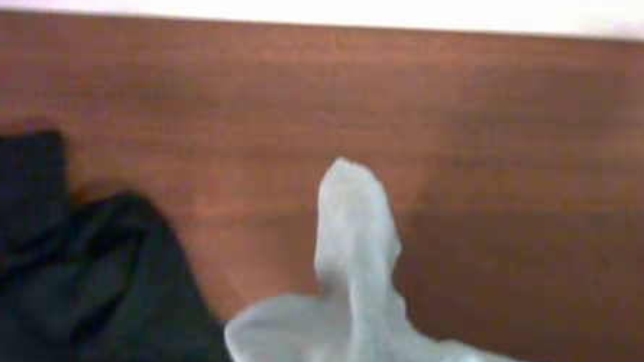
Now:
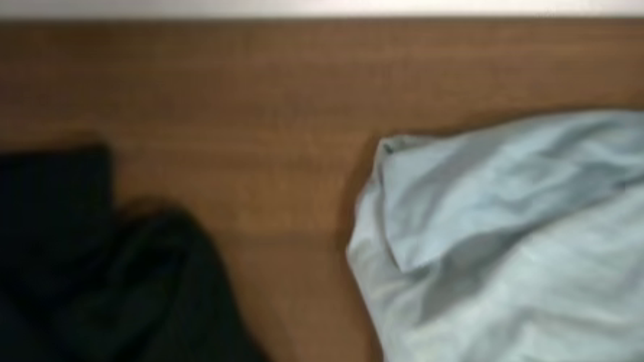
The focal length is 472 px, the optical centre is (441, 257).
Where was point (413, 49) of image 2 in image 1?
[357, 55]
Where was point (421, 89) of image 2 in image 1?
[365, 89]
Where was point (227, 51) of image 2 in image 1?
[183, 48]
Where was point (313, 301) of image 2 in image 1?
[267, 277]
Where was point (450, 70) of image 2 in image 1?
[390, 74]
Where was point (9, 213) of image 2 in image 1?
out of view
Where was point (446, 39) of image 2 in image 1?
[386, 48]
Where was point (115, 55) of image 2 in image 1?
[66, 46]
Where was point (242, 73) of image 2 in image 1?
[197, 68]
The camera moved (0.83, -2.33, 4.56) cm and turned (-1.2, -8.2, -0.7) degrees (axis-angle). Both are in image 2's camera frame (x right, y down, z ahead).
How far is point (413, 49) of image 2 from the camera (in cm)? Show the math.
In image 1: (357, 55)
Lens distortion: small
Corrected for the turn = (357, 55) rotated by (1.2, 8.2, 0.7) degrees = (427, 46)
Parallax in x = 427 − 413 = 14 px
Pixels from centre = 427 − 441 = -14 px
Depth = (focal length × move right − pixels from centre × move ahead) ÷ parallax = (472 × 0.83 − (-14) × 4.56) ÷ 14 = (391.76 − (-63.84)) ÷ 14 = 455.6 ÷ 14 = 32.5 cm
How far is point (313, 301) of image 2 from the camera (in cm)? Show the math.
In image 1: (267, 277)
Lens distortion: small
Corrected for the turn = (267, 277) rotated by (1.2, 8.2, 0.7) degrees = (340, 265)
Parallax in y = 265 − 301 = -36 px
Pixels from centre = 265 − 257 = 8 px
Depth = (focal length × move down − pixels from centre × move ahead) ÷ parallax = (472 × (-2.33) − 8 × 4.56) ÷ (-36) = (-1099.76 − 36.48) ÷ (-36) = -1136.24 ÷ (-36) = 31.6 cm
